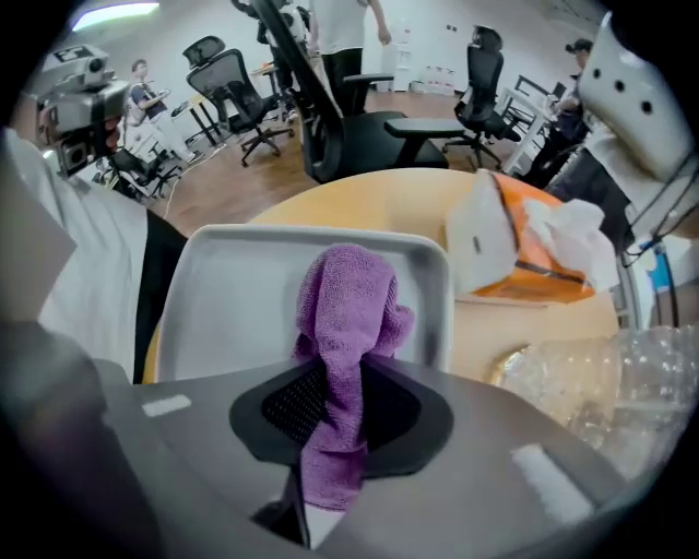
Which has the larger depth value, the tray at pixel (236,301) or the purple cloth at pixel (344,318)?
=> The tray
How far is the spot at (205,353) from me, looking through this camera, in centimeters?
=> Approx. 12.3cm
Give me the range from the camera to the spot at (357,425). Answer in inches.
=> Approx. 3.3in
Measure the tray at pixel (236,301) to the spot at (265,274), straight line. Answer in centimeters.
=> Approx. 4.0cm
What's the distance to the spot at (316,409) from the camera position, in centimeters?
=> Approx. 8.1cm
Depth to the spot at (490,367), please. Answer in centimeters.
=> Approx. 11.4cm
